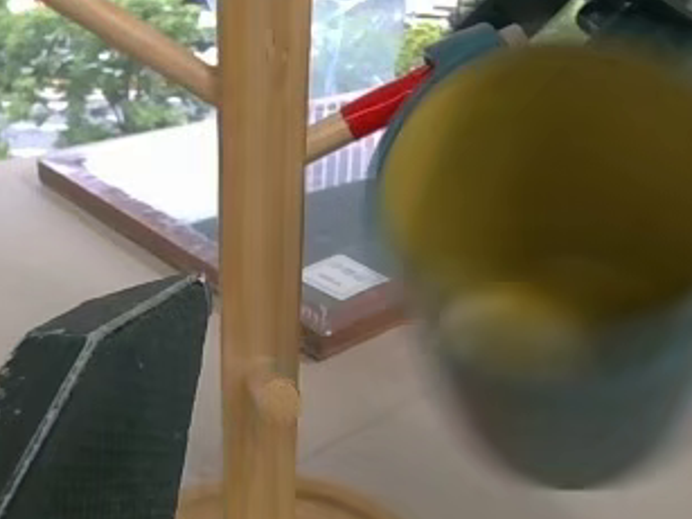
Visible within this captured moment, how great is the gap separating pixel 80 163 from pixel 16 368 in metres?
0.543

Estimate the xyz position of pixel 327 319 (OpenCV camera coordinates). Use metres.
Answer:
(-0.007, 0.028, 0.416)

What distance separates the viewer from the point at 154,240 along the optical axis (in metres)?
0.503

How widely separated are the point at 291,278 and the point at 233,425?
4.4 centimetres

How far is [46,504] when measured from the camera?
6.6 cm

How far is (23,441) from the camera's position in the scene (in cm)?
6.6

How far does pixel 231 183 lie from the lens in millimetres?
190

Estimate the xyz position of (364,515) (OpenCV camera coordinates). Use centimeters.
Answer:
(0.6, 8.3, 29.0)

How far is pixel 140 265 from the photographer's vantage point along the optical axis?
494 millimetres

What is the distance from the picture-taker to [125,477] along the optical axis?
78mm

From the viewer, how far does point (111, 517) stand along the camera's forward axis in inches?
2.98

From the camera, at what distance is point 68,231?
1.739 feet

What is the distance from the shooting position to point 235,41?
176 millimetres

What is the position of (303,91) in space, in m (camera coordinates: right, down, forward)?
(-0.009, -0.035, 0.188)
